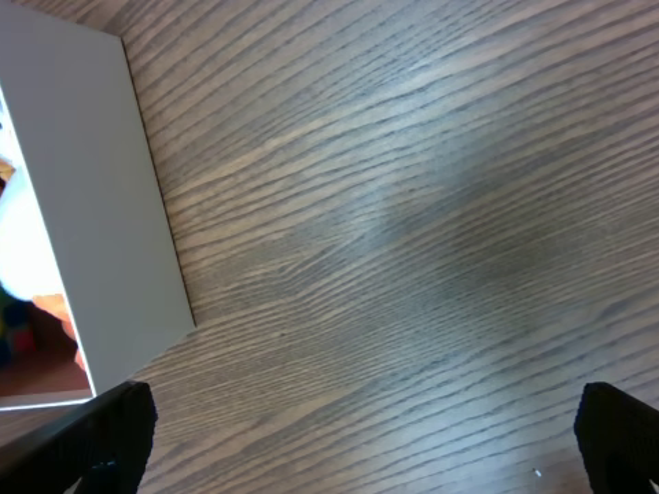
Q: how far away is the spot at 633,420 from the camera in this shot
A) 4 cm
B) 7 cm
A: B
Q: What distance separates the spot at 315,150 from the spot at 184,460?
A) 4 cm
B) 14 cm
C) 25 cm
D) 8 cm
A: C
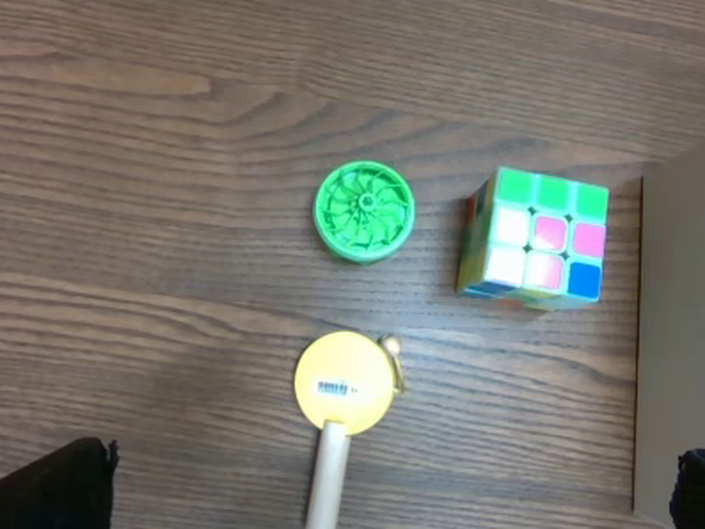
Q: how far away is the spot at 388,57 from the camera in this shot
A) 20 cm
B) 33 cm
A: B
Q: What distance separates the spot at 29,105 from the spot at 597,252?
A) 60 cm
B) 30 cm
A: B
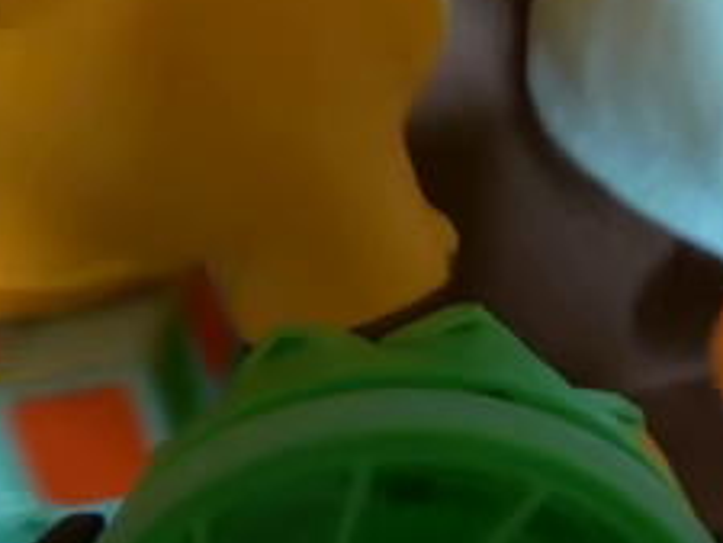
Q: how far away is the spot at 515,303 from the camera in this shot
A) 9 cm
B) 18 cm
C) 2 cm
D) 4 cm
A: B
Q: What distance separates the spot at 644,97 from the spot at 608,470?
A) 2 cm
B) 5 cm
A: B
